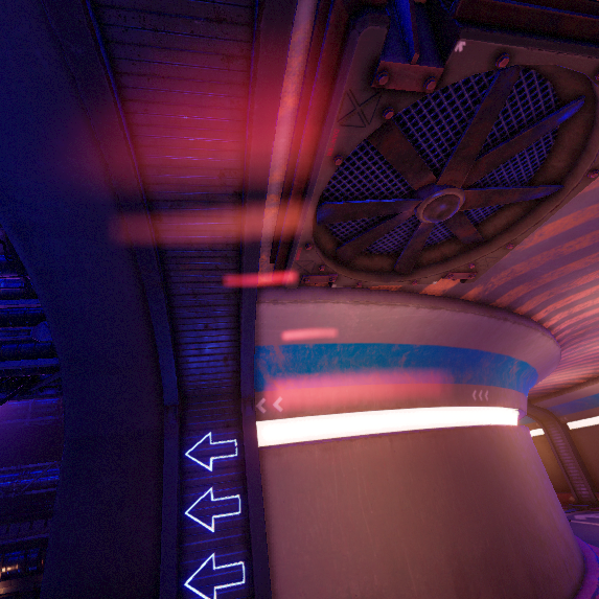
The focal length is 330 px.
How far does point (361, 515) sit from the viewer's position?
986cm

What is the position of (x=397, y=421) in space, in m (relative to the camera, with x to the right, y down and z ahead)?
(3.62, 4.55, 12.39)

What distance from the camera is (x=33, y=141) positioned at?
5.38 m

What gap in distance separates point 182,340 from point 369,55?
7.33 m

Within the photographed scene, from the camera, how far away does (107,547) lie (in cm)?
765

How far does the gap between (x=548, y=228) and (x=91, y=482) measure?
1417 cm

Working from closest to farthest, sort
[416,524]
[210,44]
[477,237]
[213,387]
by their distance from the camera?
[210,44], [477,237], [213,387], [416,524]

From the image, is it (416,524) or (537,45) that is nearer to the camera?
(537,45)

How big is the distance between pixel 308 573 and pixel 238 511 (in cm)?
257

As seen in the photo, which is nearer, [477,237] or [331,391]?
[477,237]

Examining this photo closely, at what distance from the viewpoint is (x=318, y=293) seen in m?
9.52

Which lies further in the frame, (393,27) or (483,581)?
(483,581)

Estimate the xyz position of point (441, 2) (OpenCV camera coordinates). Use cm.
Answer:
(172, -360, 426)

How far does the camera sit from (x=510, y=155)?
6.18 meters

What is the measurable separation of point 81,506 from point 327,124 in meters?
10.0

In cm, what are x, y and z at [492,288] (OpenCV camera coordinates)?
(681, -38, 1207)

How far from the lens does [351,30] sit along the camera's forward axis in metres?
3.81

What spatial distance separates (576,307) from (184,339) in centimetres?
1703

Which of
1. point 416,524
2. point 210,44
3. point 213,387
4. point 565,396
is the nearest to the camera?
point 210,44

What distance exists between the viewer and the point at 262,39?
391cm

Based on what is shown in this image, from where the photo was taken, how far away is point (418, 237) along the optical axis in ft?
24.9

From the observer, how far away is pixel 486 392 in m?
14.9

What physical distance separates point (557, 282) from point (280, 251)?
11543 millimetres
